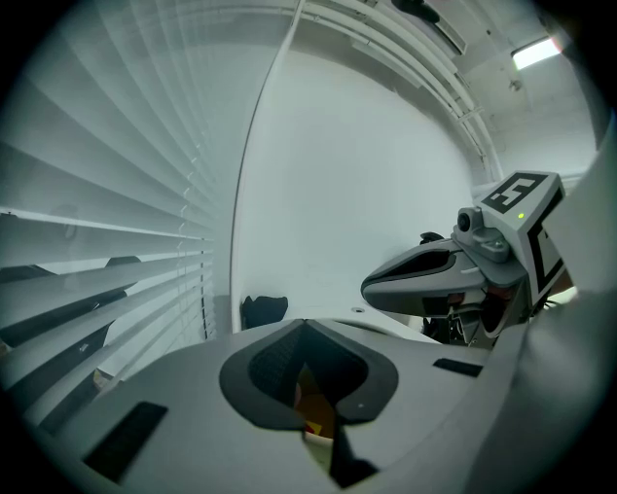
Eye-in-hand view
Question: How far is it from point (x=181, y=251) over to point (x=392, y=139)? Give it in cm. Round it. Return JSON.
Answer: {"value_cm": 135}

Question: Would you say point (x=181, y=251) is behind point (x=218, y=156), depth-wise, from the camera's view? Return JSON.
Answer: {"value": false}

Question: Point (x=217, y=277) and point (x=352, y=126): distance? Give it in cm. Round it. Return JSON.
Answer: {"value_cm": 108}

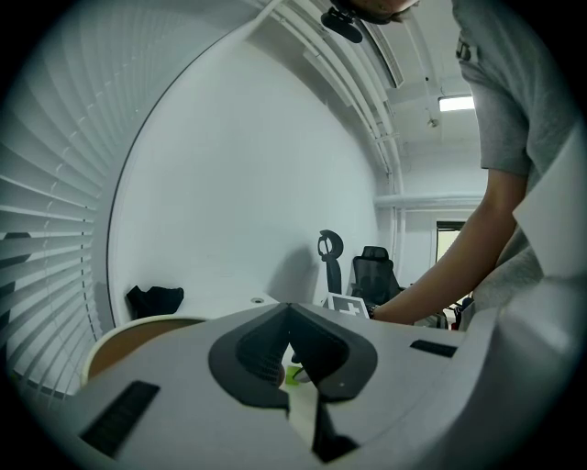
Question: How far is it from point (x=242, y=162) over to point (x=257, y=199)? Give it in cm. Round it. Return JSON.
Answer: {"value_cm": 22}

Question: Would you say point (x=242, y=162) is behind point (x=407, y=144), depth-wise, from the camera's view? Return JSON.
Answer: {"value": false}

Question: Point (x=357, y=143) and point (x=361, y=114): distance? Give it in cm. Round it. Return JSON.
Answer: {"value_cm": 57}

